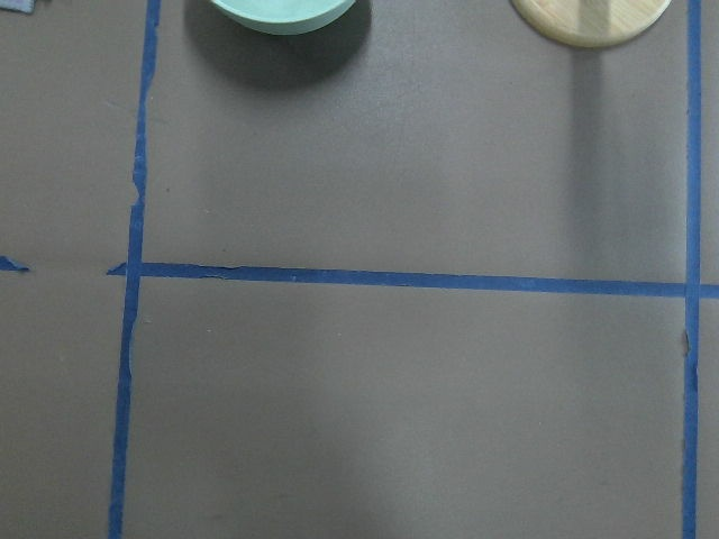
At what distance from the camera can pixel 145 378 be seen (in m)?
0.365

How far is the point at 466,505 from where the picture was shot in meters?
0.367

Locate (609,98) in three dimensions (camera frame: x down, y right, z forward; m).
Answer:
(-0.125, 0.183, 0.382)

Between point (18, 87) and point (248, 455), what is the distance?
12.25 inches

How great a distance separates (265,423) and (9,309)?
0.198 m

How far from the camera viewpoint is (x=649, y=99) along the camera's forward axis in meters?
0.383

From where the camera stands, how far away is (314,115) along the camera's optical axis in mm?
376

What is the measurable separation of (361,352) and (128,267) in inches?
6.91

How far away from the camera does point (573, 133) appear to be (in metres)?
0.380

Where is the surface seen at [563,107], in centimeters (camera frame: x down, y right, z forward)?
(-11.8, 14.8, 38.1)

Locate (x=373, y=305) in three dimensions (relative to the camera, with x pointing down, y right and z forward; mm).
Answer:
(27, 9, 372)

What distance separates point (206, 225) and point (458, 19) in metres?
0.238

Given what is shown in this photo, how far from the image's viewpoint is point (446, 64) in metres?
0.380

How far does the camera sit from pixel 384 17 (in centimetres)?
38.0

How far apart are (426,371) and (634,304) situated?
158 mm

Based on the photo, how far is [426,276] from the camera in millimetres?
373

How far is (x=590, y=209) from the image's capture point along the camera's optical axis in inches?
14.88

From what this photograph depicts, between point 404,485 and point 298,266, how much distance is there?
0.172 m
